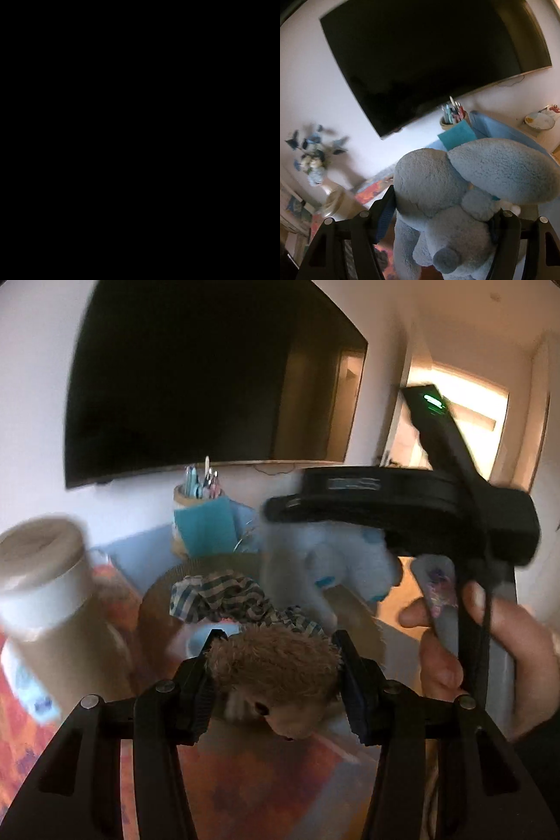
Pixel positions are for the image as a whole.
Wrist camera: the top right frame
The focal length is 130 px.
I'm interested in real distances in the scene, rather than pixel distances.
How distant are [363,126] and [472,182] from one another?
487 mm

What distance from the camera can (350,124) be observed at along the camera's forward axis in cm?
46.9

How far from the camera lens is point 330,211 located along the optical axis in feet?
0.50

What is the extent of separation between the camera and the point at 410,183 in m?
0.09

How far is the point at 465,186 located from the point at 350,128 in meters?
0.51

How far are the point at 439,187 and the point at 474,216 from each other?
3.0 cm

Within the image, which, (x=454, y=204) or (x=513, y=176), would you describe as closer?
(x=513, y=176)

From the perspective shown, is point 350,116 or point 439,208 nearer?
point 439,208

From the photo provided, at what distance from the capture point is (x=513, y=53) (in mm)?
339

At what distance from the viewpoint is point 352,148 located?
0.51 metres

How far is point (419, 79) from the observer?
355mm

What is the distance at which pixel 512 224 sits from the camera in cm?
5.1

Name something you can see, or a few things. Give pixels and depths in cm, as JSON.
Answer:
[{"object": "dark television", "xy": [432, 60], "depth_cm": 33.6}, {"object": "large grey-blue plush elephant", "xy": [432, 185], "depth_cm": 8.4}]

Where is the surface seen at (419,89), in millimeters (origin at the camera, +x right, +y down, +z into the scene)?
(-3, -146, 368)

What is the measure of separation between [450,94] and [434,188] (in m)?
0.36

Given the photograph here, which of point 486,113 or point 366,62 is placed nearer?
point 366,62

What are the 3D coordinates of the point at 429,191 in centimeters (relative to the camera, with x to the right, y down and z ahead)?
(0.6, 3.4, 8.3)

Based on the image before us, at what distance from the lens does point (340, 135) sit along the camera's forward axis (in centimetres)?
47.7
